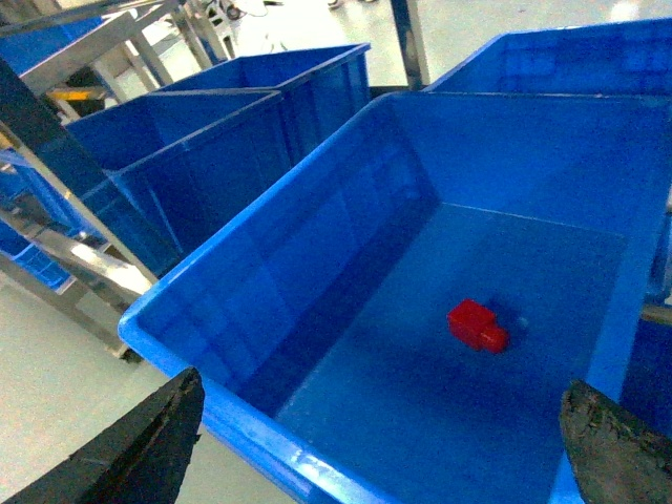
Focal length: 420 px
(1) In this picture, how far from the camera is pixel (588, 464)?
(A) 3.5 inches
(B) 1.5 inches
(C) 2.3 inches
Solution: A
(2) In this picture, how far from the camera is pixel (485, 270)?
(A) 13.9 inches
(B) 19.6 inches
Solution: B
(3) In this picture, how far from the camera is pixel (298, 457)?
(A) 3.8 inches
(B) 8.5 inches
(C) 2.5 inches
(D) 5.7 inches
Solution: B
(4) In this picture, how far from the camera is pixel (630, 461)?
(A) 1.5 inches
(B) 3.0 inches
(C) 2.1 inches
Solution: B
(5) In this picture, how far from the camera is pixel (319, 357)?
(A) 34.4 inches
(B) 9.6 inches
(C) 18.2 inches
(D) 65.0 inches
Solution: C
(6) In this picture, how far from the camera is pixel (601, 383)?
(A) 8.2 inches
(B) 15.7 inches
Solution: A
